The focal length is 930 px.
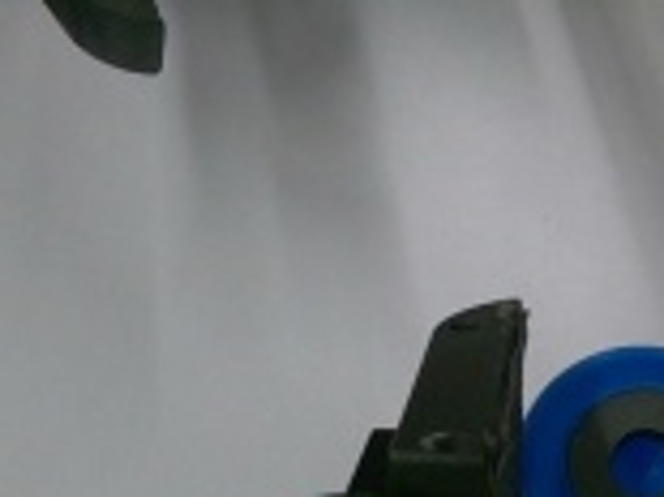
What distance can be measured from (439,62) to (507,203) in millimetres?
43

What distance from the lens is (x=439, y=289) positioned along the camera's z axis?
7.12 inches

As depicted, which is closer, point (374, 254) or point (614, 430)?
point (614, 430)

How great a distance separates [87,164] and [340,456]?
0.092 meters

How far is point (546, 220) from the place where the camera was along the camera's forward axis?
18.3cm

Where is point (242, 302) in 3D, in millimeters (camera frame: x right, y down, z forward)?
(-16, 11, 191)

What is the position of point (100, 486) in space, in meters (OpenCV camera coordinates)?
(-0.040, 0.043, 0.177)

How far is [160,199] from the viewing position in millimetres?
210

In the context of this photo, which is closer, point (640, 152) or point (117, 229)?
point (640, 152)

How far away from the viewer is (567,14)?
211 mm

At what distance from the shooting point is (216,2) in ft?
0.787

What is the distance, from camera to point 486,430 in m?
0.071

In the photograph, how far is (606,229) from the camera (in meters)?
0.179

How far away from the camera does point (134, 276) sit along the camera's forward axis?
7.90 inches

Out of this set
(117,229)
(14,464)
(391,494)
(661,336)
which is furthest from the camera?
(117,229)

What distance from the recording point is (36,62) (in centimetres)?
24.2

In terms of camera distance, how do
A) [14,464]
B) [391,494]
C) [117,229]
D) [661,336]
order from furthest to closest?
[117,229], [14,464], [661,336], [391,494]

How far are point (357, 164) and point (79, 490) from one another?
0.082m

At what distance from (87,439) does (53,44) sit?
105 millimetres

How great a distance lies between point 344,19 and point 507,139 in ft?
0.177

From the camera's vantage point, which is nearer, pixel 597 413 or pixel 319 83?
pixel 597 413

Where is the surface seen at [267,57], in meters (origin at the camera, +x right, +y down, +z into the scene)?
(-0.013, -0.043, 0.226)
